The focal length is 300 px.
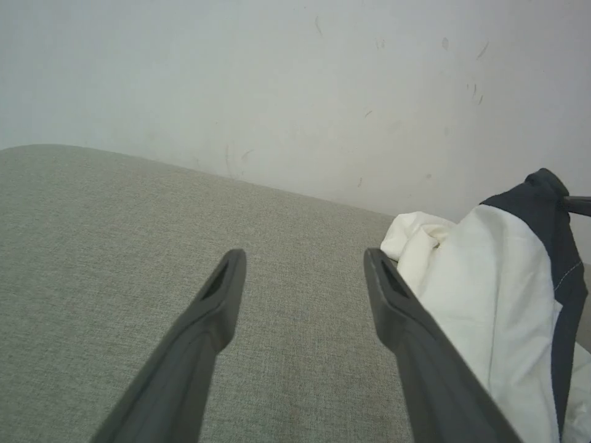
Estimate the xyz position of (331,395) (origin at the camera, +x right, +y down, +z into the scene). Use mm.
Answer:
(24, 114, 201)

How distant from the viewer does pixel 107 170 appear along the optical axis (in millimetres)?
403

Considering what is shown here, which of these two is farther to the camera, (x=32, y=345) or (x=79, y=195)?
(x=79, y=195)

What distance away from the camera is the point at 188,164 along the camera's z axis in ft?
1.979

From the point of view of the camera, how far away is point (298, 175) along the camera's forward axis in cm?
59.8

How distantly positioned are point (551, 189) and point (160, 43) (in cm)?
56.4

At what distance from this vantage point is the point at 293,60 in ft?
1.616

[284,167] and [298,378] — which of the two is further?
[284,167]

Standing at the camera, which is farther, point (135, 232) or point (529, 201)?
point (135, 232)

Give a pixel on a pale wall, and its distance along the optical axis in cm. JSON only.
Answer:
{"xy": [293, 80], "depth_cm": 50.9}

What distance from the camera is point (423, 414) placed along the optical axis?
0.059 metres

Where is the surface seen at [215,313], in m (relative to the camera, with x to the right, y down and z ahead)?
(-0.021, 0.024, 0.081)

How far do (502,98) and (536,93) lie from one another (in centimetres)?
5.8

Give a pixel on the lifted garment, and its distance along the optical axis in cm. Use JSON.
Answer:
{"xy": [503, 290], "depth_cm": 20.6}

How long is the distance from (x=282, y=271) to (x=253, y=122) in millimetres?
353

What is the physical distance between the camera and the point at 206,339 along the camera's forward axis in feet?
0.255

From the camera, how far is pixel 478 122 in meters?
0.515

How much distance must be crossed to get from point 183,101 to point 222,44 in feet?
0.394

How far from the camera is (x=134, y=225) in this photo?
30.5 centimetres
